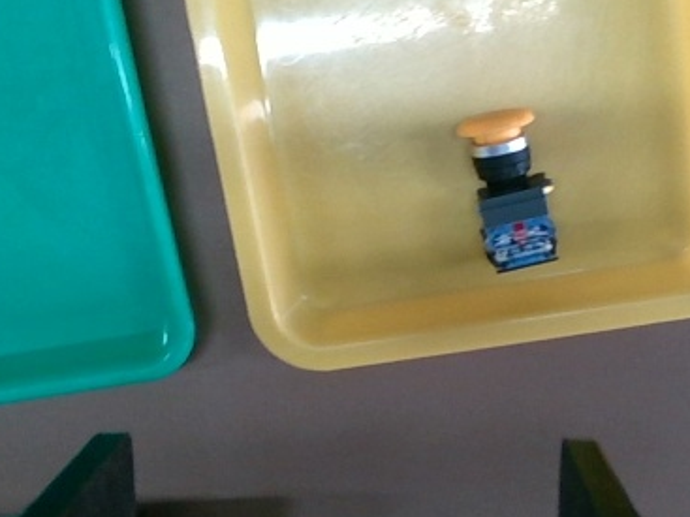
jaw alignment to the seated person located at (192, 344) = seated person not visible
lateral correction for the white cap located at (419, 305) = can't see any white cap
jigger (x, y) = can't see any jigger
orange button pixel = (506, 181)
